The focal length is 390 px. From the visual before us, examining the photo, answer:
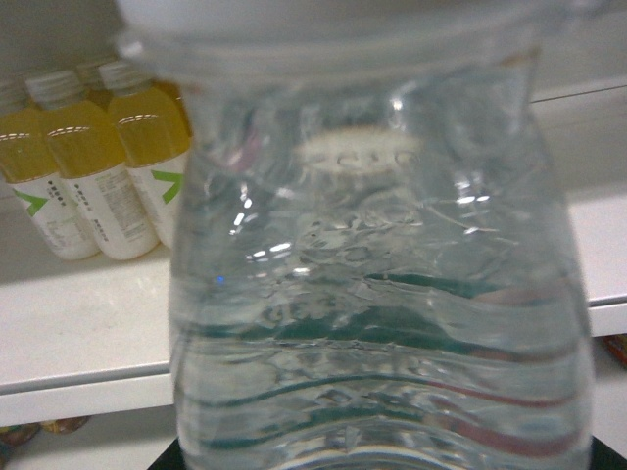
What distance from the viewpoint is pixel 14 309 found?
1.242ft

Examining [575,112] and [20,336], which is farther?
[575,112]

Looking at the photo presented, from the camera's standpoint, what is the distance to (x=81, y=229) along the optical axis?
1.353 feet

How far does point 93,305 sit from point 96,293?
0.058 feet

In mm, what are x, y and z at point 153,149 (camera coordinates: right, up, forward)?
(-148, 85, 347)

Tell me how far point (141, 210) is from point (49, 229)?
0.326ft

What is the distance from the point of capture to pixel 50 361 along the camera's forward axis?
12.28 inches

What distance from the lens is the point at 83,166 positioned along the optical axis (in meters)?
0.353

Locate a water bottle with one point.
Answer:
[378,285]

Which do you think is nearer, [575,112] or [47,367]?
[47,367]

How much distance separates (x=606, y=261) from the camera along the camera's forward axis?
11.77 inches

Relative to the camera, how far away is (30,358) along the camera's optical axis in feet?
1.042

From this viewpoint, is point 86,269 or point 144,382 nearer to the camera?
point 144,382

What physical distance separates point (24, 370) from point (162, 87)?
0.846 ft

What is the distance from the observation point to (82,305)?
367 millimetres

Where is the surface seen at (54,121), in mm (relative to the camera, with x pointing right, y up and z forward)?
(-234, 108, 342)

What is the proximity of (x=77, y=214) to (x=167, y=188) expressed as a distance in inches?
4.76

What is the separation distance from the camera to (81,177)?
356mm
